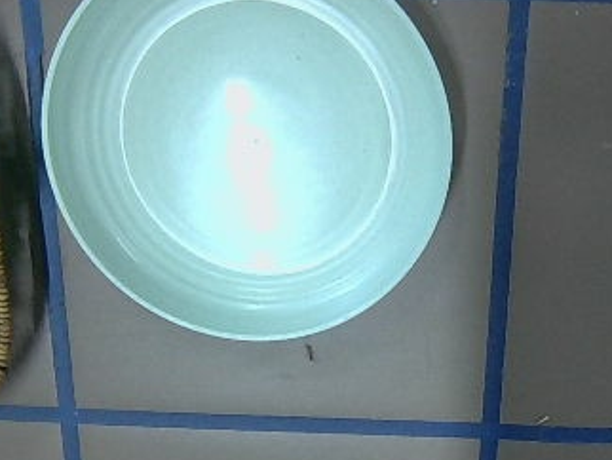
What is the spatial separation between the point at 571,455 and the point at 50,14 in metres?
0.359

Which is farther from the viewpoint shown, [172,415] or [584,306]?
[172,415]

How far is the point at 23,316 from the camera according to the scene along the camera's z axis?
0.508 meters

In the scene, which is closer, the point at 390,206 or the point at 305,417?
the point at 390,206

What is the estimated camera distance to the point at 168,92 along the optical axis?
45.6 centimetres

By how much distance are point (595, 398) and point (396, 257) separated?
0.465 feet

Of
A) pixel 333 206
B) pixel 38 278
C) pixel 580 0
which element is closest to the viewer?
pixel 580 0

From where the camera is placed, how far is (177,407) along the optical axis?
51.1 centimetres

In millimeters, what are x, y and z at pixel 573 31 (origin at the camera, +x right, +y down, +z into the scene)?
(129, -97, 425)

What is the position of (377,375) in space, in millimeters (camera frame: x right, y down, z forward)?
(39, 81, 488)

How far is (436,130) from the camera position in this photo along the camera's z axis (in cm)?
42.9

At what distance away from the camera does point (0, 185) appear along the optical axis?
1.605 feet

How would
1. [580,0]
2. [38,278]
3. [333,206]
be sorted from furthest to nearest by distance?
[38,278]
[333,206]
[580,0]

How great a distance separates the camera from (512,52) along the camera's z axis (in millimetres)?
432

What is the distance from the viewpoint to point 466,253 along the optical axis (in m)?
0.462

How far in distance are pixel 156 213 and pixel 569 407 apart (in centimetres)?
24.6

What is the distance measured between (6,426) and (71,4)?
0.240 m

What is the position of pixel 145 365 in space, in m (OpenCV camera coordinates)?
(-0.088, 0.076, 0.506)

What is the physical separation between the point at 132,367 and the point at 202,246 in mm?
88

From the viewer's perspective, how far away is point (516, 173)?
1.467 feet

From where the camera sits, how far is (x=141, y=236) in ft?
1.543

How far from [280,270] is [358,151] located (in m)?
0.075
